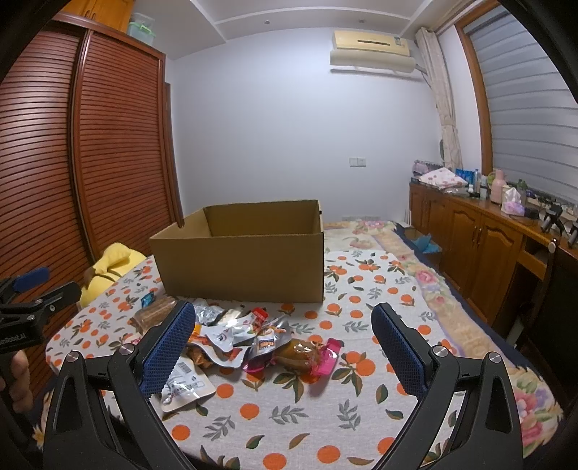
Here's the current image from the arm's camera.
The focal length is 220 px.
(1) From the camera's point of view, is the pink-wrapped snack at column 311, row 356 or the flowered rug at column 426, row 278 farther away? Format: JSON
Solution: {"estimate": "flowered rug"}
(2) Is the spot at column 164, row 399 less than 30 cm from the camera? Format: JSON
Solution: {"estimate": true}
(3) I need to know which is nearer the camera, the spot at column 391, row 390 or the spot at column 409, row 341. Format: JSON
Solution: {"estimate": "spot at column 409, row 341"}
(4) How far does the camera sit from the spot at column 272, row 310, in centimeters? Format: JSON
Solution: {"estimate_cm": 34.8}
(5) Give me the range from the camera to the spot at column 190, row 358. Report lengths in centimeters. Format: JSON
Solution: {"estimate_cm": 24.4}
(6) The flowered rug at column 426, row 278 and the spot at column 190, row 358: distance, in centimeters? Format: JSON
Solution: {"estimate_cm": 95.1}
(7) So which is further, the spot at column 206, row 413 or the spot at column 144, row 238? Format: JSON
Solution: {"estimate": "spot at column 144, row 238"}
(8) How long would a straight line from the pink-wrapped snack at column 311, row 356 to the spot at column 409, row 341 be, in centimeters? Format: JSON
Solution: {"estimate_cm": 17.5}
